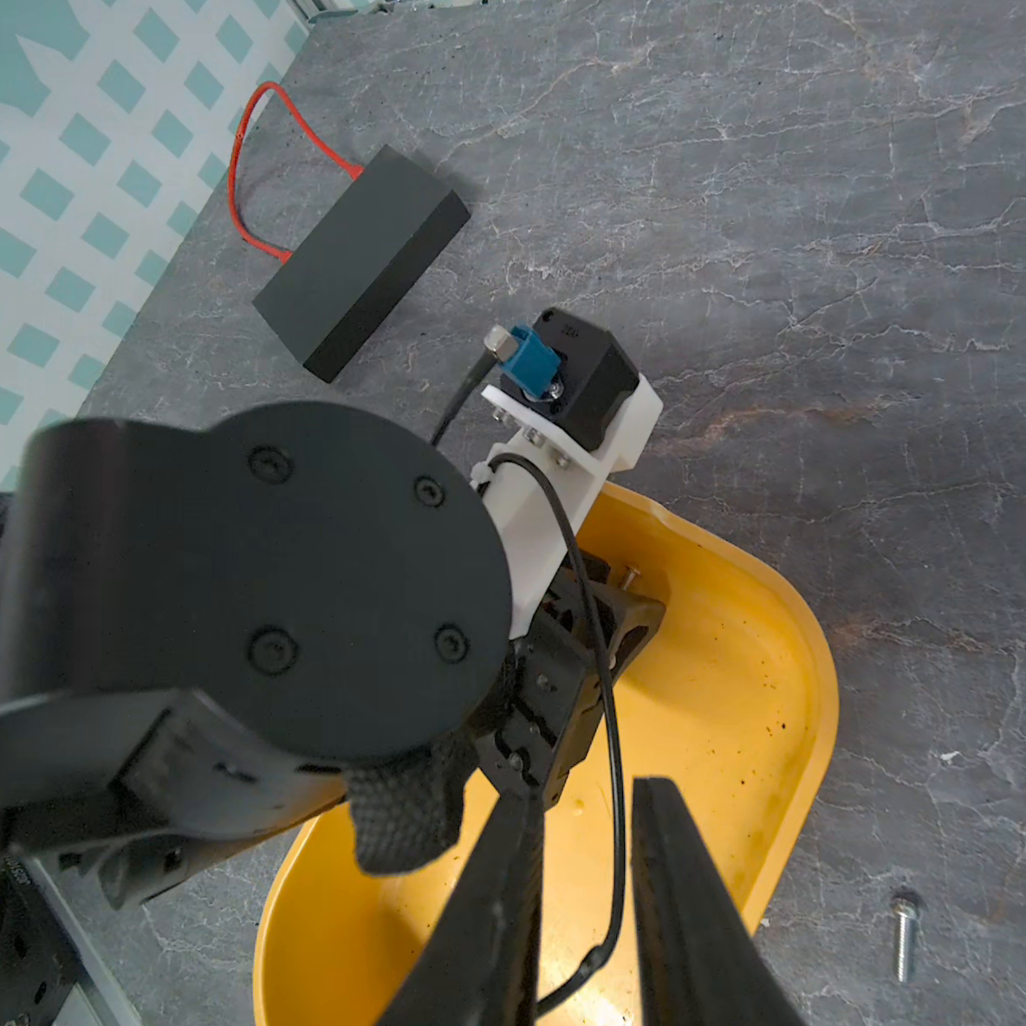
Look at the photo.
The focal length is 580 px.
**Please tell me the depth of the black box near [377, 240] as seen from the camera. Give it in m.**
I'd estimate 0.426 meters.

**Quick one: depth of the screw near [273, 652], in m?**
Roughly 0.085 meters.

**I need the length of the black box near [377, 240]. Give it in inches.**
Looks like 6.2 inches.

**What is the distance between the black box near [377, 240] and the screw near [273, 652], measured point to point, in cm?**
Just about 40.8 centimeters.

